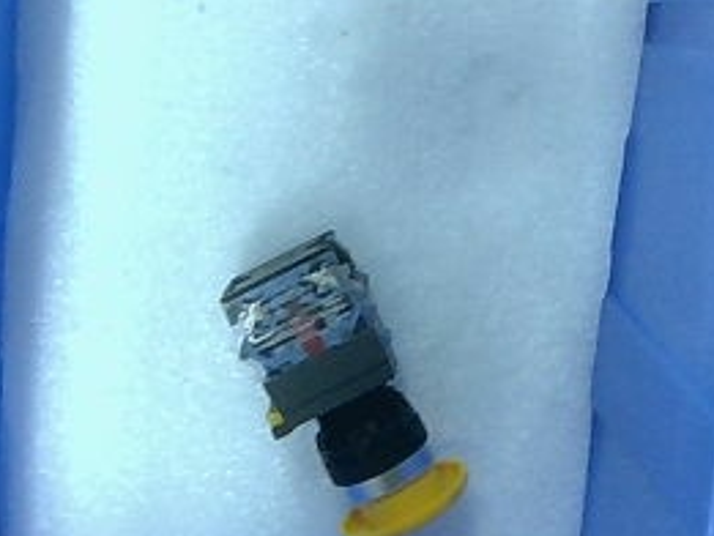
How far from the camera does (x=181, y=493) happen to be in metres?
0.370

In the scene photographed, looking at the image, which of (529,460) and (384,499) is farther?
(529,460)

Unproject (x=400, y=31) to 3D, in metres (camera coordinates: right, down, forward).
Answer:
(0.012, -0.065, 0.344)

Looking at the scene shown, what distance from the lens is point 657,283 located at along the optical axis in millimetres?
312

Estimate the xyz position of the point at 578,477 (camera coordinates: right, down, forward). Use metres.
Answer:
(0.063, 0.060, 0.369)

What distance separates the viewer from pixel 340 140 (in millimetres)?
350

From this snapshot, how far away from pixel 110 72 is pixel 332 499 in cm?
13.6

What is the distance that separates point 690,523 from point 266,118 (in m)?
0.155

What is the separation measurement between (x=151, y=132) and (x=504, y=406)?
12.6 cm

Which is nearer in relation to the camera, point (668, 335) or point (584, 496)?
point (668, 335)

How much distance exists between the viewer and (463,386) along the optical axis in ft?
1.195

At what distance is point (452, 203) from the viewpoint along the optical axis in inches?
13.93

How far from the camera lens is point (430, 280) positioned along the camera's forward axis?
1.174 feet

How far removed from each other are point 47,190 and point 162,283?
0.134ft

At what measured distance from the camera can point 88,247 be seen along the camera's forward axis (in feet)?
1.165

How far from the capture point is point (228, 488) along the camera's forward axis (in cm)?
37.0

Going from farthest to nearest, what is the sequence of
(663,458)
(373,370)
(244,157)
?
(244,157) → (373,370) → (663,458)

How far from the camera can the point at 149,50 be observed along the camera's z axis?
0.345 metres

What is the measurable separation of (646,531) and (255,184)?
0.137 metres

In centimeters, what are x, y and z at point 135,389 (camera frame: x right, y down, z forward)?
(-6.2, 3.4, 36.3)

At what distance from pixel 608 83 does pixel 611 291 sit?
0.191 ft

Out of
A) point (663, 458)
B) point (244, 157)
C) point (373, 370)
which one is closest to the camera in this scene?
point (663, 458)

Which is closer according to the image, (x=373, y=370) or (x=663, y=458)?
(x=663, y=458)
